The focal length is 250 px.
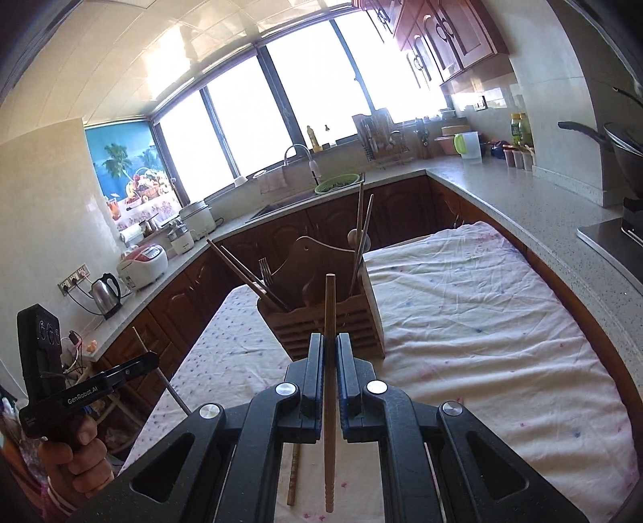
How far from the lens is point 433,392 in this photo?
0.848 feet

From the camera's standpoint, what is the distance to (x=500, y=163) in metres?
0.841

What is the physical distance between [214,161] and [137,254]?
4.290ft

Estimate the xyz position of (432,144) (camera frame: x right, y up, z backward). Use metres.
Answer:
(0.710, 0.886, -1.395)

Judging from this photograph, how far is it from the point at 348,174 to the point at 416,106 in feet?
2.766

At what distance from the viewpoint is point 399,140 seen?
1.390 meters

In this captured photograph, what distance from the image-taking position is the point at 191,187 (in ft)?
6.972

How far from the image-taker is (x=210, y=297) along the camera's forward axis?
143.8 centimetres

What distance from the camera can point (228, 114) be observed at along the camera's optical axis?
175.3 cm

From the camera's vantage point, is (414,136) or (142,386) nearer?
(142,386)

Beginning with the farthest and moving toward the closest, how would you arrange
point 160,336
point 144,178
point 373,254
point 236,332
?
point 144,178
point 160,336
point 373,254
point 236,332

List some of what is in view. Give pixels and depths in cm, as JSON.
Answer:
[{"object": "slatted wooden utensil holder", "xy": [354, 321], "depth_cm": 31.2}, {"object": "kitchen counter", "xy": [502, 189], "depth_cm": 57.7}]

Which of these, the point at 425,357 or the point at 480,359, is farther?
the point at 425,357

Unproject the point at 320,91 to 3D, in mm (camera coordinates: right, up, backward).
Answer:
(-52, 1483, -1586)

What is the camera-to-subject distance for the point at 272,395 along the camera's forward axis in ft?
0.234

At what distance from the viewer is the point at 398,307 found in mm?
421

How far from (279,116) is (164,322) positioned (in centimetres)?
176.6

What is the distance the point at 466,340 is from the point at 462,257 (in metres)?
0.231
